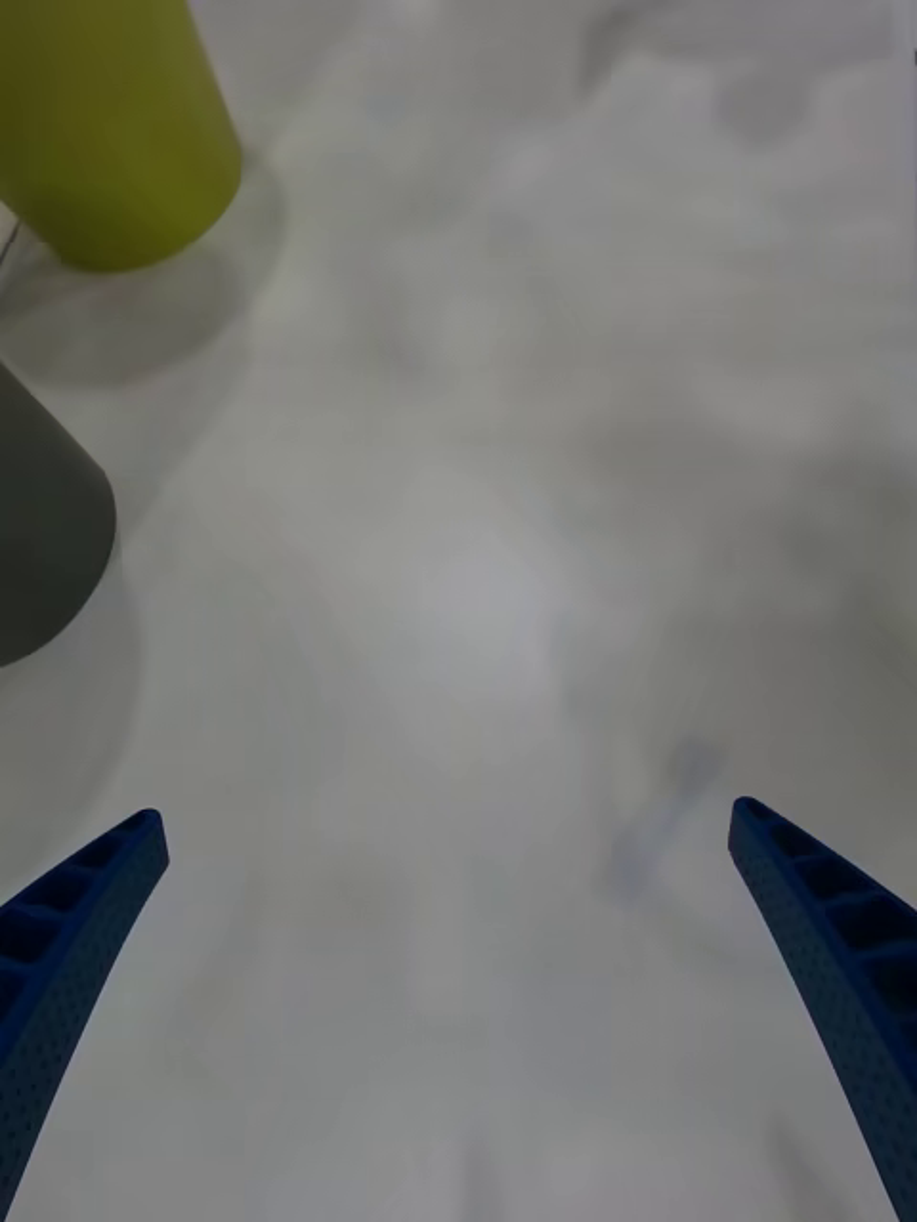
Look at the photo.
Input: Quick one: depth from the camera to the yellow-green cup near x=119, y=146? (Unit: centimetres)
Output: About 43.7 centimetres.
